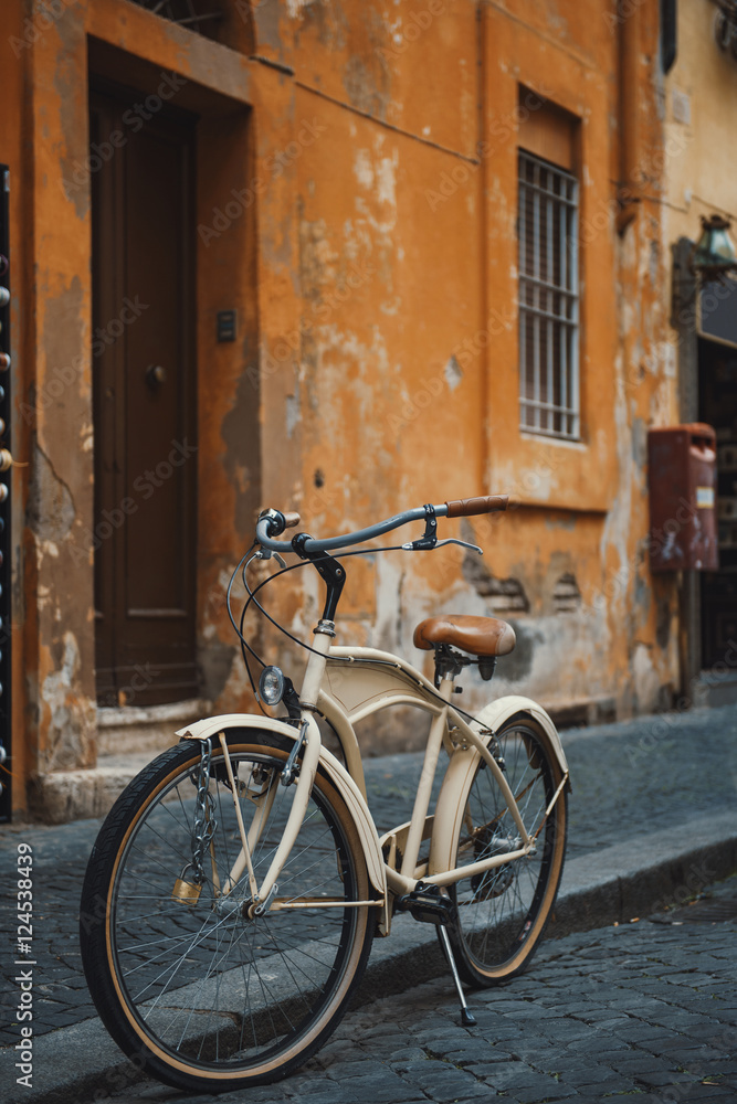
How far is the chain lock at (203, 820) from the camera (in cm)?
255.7
